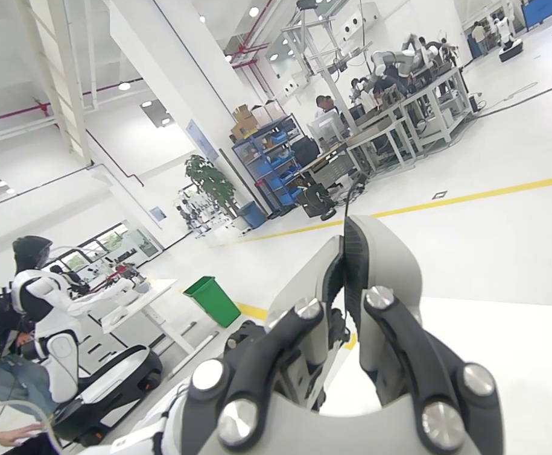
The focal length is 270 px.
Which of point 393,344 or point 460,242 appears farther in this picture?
point 460,242

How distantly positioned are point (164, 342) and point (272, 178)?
315.4 cm

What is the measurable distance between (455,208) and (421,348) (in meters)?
2.347

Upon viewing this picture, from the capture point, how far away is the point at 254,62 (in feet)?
24.209

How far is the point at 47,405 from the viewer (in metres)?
2.471

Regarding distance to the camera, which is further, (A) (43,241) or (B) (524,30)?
(B) (524,30)

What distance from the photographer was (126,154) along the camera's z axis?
7.954 meters

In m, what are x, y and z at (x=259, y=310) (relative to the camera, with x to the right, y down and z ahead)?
(-0.119, 0.765, 2.549)

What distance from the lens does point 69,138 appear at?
8140mm

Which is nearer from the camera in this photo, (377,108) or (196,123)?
(377,108)

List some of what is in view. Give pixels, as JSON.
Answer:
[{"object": "thin black zip tie", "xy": [353, 185]}]

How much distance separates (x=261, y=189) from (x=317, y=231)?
2.198m

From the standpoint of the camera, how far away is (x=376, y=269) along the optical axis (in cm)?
9.4

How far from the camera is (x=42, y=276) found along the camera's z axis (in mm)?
2340

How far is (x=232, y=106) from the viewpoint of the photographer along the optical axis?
5.158 m

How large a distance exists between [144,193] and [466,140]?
7.453 metres

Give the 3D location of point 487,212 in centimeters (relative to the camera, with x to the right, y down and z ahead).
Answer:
(151.5, -11.1, 162.4)

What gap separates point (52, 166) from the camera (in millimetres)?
8005
